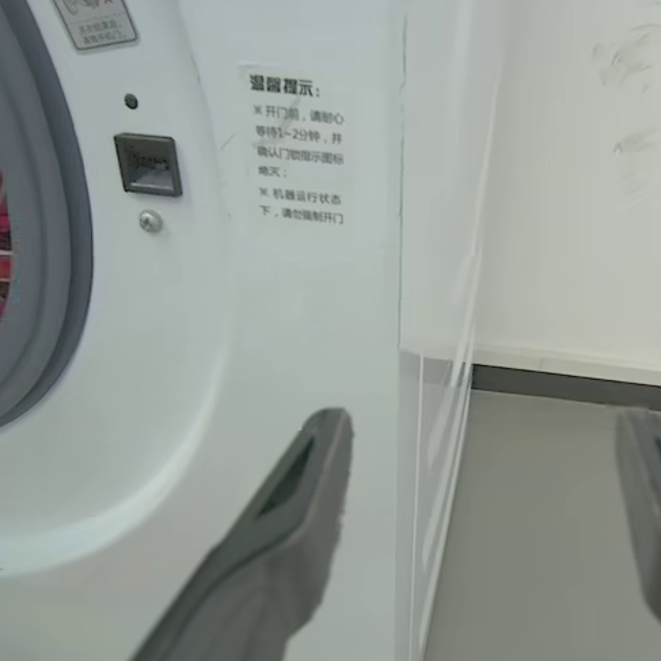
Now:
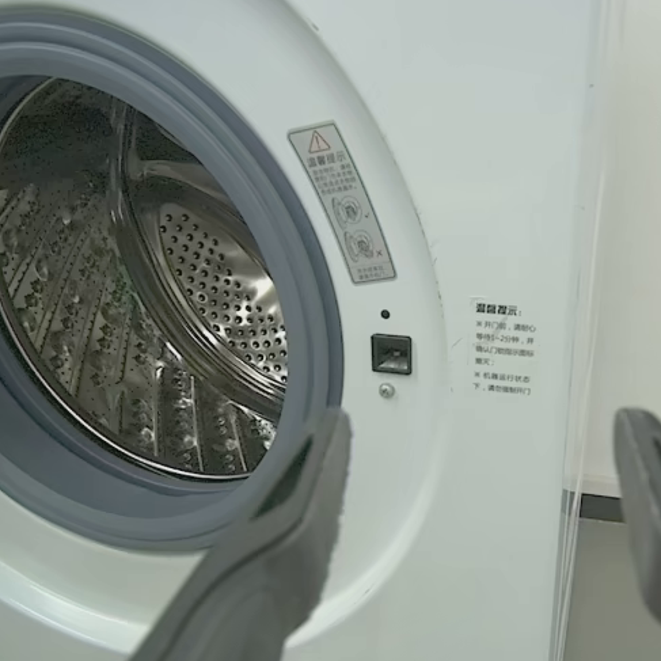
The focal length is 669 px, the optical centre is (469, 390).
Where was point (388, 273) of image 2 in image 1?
[126, 33]
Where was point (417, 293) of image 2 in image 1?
[169, 66]
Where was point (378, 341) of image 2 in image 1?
[126, 145]
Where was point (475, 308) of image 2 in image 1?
[250, 84]
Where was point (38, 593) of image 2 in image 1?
out of view
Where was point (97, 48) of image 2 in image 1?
out of view
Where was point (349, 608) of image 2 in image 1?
[138, 516]
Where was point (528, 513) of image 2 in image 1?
[356, 390]
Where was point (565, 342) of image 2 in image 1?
[387, 142]
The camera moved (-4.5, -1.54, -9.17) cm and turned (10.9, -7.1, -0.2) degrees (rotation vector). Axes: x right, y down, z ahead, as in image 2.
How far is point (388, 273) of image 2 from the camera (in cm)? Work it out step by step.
Match in image 1: (126, 33)
Lens distortion: small
With the camera's turn undone = (126, 33) rotated by (-10.9, 7.1, 0.2) degrees = (247, 195)
Disparity in x = 247 - 388 = -141 px
Pixels from centre = 247 - 469 = -222 px
Depth = (focal length * move right - pixels from centre * move ahead) / disparity = (669 * (-4.5) - (-222) * (-9.17)) / (-141) = (-3010.5 - 2035.74) / (-141) = -5046.24 / (-141) = 35.8 cm
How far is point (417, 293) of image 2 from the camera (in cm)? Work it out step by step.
Match in image 1: (169, 66)
Lens distortion: small
With the camera's turn undone = (169, 66) rotated by (-10.9, 7.1, 0.2) degrees = (281, 221)
Disparity in x = 281 - 417 = -136 px
Pixels from centre = 281 - 469 = -188 px
Depth = (focal length * move right - pixels from centre * move ahead) / disparity = (669 * (-4.5) - (-188) * (-9.17)) / (-136) = (-3010.5 - 1723.96) / (-136) = -4734.46 / (-136) = 34.8 cm
